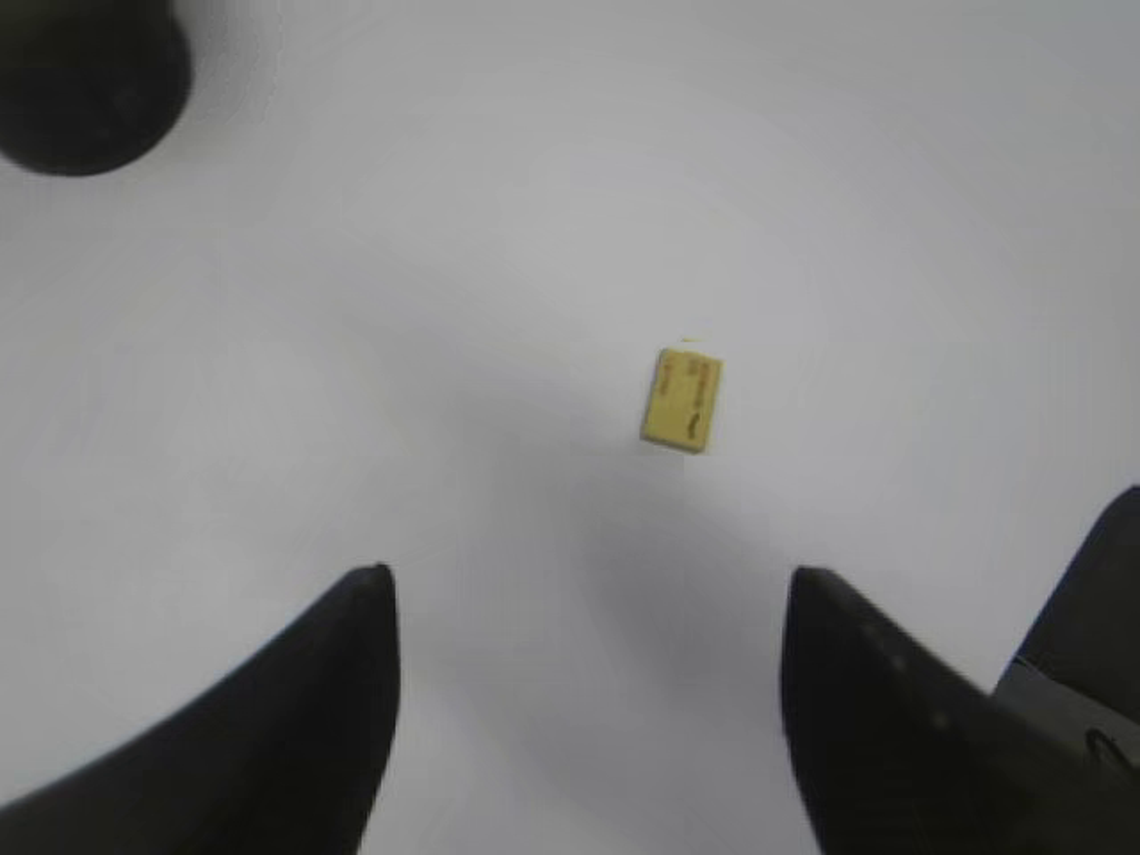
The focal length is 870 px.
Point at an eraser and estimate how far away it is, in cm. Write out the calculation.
Pixel: (684, 399)
Edges: (671, 447), (694, 350)
Apparent size = √((694 - 671)² + (447 - 350)²) = 100 px
Actual size ≈ 3.4 cm
Depth = focal length · actual size / apparent size = 870 · 3.4 / 100 = 29.6 cm
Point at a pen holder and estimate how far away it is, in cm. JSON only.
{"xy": [81, 68], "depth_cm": 27.0}
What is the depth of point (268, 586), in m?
0.278
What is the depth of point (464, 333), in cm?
30.2
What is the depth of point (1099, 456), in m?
0.309
